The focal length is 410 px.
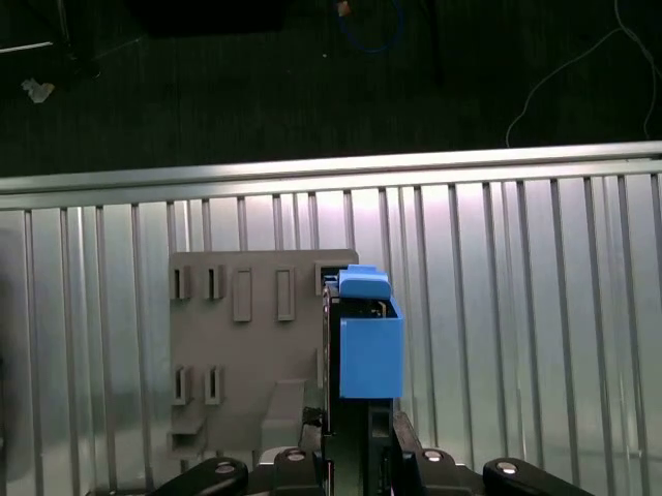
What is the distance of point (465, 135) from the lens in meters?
1.274

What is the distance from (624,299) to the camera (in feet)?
1.531

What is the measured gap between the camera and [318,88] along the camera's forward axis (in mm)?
1263

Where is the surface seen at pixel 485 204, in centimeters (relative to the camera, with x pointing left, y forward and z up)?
(-17.7, 46.8, 5.6)

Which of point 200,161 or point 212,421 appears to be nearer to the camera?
point 212,421

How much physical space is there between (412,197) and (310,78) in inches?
37.33

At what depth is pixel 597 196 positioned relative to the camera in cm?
46.8

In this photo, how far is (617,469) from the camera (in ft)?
1.512

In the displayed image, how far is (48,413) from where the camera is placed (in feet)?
1.467

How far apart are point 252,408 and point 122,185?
287 millimetres

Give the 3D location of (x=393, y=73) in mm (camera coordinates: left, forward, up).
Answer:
(-194, 1272, 560)

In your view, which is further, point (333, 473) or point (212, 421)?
point (212, 421)

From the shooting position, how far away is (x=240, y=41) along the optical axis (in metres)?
1.265

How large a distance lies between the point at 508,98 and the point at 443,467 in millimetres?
1400

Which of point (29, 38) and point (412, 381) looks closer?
point (412, 381)

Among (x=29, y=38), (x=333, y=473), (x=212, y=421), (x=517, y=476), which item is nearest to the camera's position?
(x=517, y=476)

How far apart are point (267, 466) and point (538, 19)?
62.70 inches

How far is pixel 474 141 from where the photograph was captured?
4.182 ft

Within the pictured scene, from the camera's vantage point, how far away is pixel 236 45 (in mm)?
1264

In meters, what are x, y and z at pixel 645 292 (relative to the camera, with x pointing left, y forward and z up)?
(-0.363, 0.466, -0.046)

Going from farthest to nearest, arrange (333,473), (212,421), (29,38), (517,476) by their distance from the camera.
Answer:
(29,38), (212,421), (333,473), (517,476)

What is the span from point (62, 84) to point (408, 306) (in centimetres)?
133.6

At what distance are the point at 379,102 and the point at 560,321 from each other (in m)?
0.978
